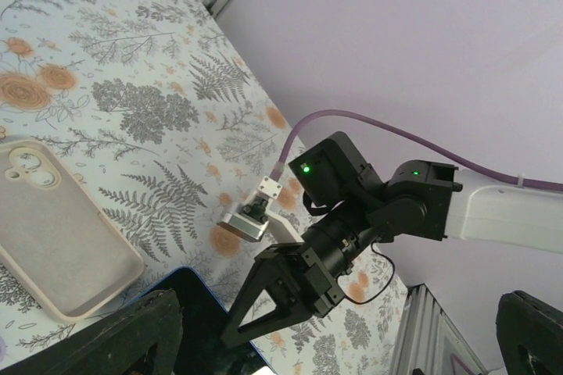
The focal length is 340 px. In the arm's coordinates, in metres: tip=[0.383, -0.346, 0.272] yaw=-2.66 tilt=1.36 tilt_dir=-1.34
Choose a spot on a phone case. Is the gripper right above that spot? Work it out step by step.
Phone case: at (72, 259)
Spot straight below the gripper: below the image
Gap right in the image: about -0.044 m
Gap up in the image: about 0.111 m
Image right, in the arm's axes = (cos(yaw), sin(yaw)) = (cos(-2.66), sin(-2.66)) = (-0.886, -0.463)
Image up, in the arm's axes = (-sin(yaw), cos(yaw)) = (0.463, -0.886)
Move = gap right * image right + gap up * image up = -0.044 * (-0.886, -0.463) + 0.111 * (0.463, -0.886) = (0.090, -0.078) m
Target = tip + move = (0.383, -0.346) + (0.090, -0.078) = (0.473, -0.424) m
Length of the move = sqrt(0.090^2 + (-0.078)^2) = 0.119 m
Lined up (within 0.02 m)? 0.119 >= 0.02, so no
